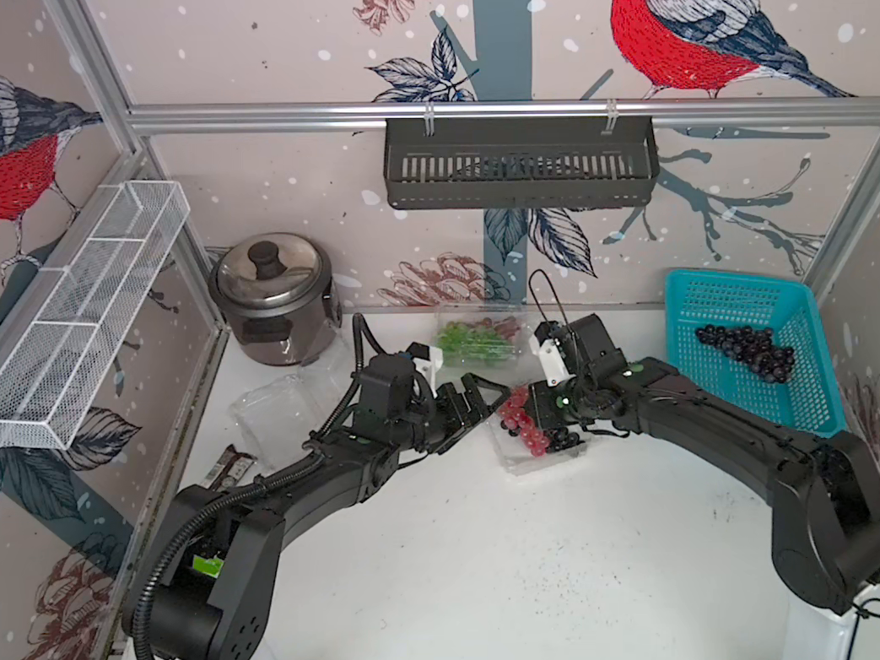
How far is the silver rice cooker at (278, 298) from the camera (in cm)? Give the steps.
Edges: (223, 313), (334, 283)
Actual span: about 18.9 cm
Apparent span = sqrt((334 - 223)^2 + (313 - 283)^2) = 115 px
Focal length: about 610 px
Distance = focal length * actual span / apparent span = 610 * 18.9 / 115 = 100.3 cm
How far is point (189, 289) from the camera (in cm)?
118.9
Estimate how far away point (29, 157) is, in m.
0.78
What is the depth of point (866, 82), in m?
0.93
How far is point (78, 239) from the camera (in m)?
0.83
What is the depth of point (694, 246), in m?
1.18
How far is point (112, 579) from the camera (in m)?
0.94
